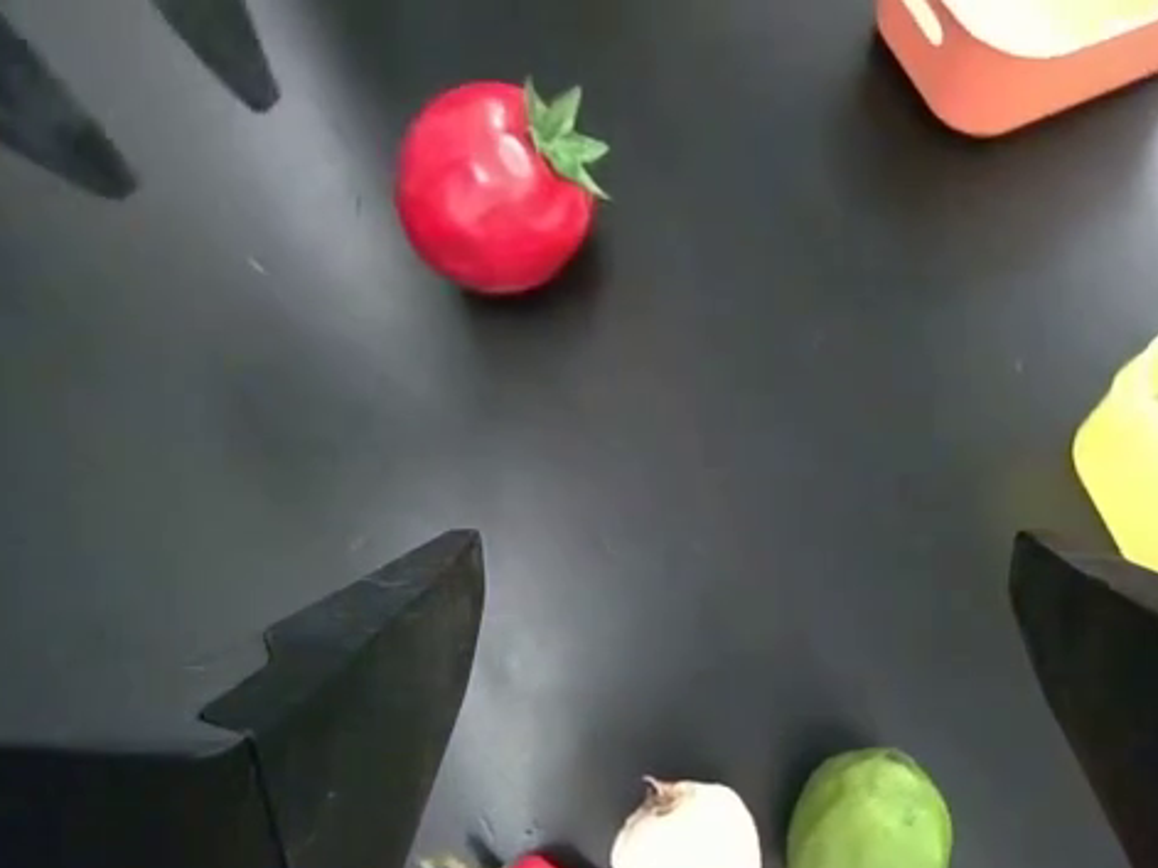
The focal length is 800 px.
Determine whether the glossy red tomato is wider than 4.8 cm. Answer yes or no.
yes
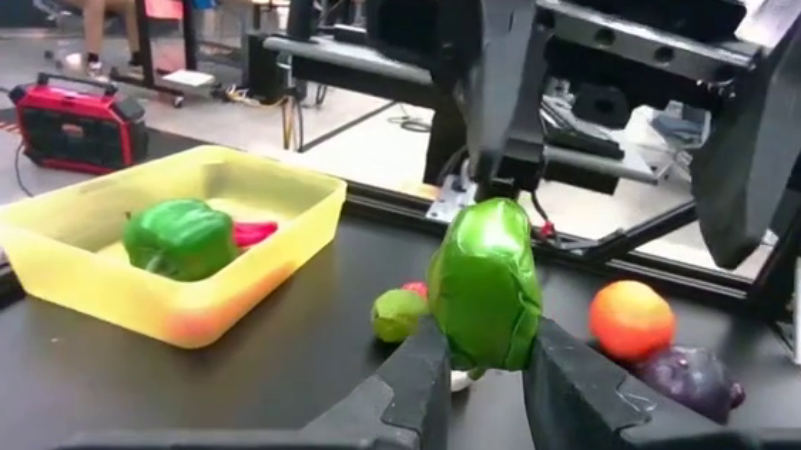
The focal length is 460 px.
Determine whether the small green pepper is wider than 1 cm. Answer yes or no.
yes
